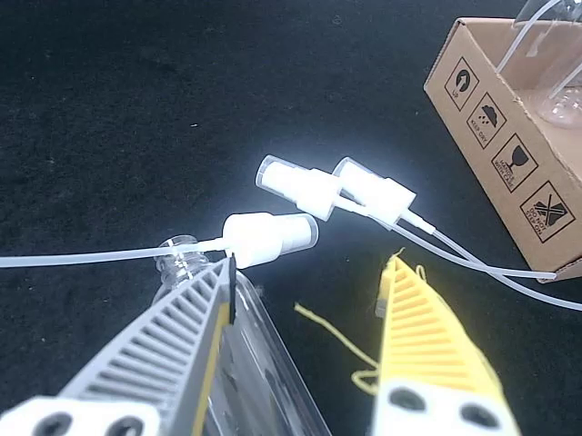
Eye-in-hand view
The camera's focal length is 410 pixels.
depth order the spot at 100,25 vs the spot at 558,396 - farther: spot at 100,25
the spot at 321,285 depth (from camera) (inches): 7.8
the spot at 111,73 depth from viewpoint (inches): 10.6
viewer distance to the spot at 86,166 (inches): 8.9
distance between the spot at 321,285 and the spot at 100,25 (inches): 9.6
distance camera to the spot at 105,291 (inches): 7.4
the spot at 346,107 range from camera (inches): 11.0
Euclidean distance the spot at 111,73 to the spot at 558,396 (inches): 11.8
